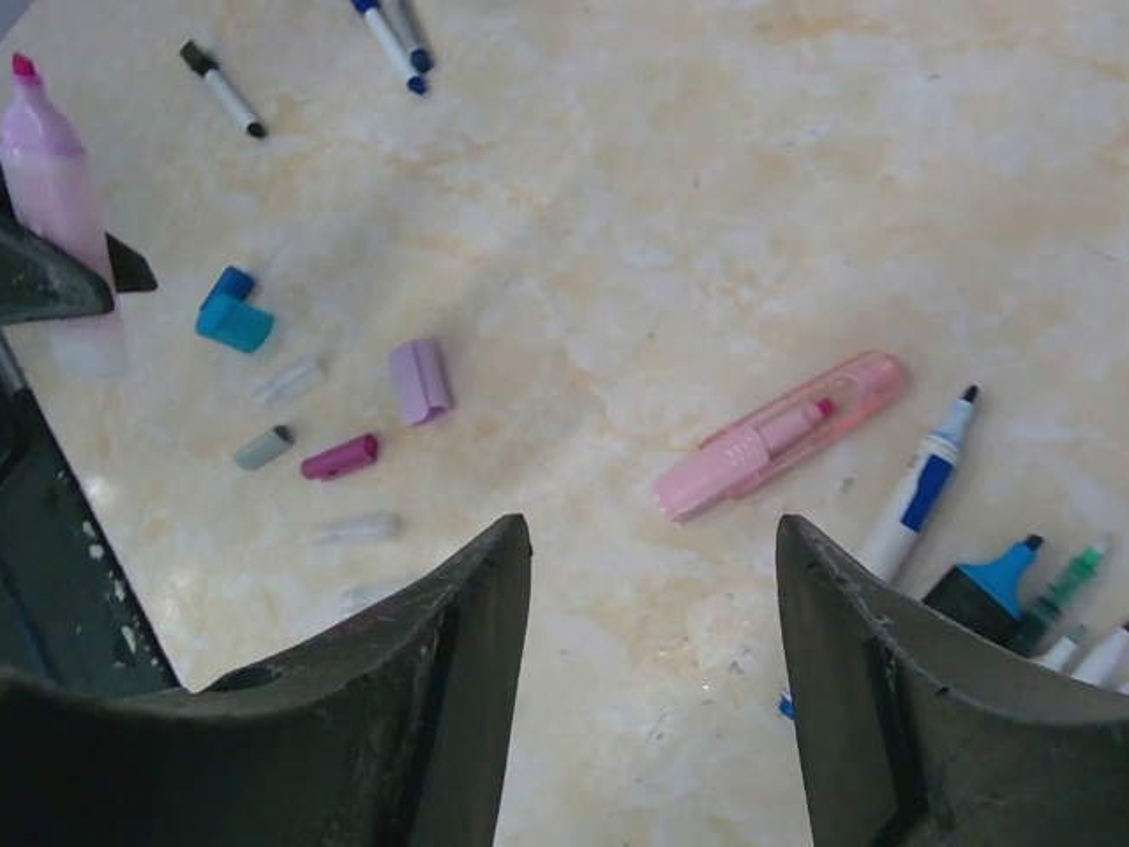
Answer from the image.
Which has more distance from the camera: the lilac cap near [417, 369] or the pink highlighter near [748, 454]? Use a full sentence.
=> Seen from the camera, of the pink highlighter near [748, 454] and the lilac cap near [417, 369] the further one is the lilac cap.
How long is the pink highlighter near [748, 454], as best you can tell, in centimeters? Use a full sentence.
=> At full length, the pink highlighter near [748, 454] measures close to 11.0 centimetres.
will need to grip the pink highlighter near [748, 454], how wide is it
Use centimeters. Use a full sentence.
=> The breadth of the pink highlighter near [748, 454] is about 2.7 centimetres.
Not the pixel distance, the real one: how far is the magenta cap near [348, 457] from the lilac cap near [417, 369], in centimeters? Use a full sentence.
=> In the real scene, the magenta cap near [348, 457] and the lilac cap near [417, 369] are separated by 5.5 centimetres, point to point.
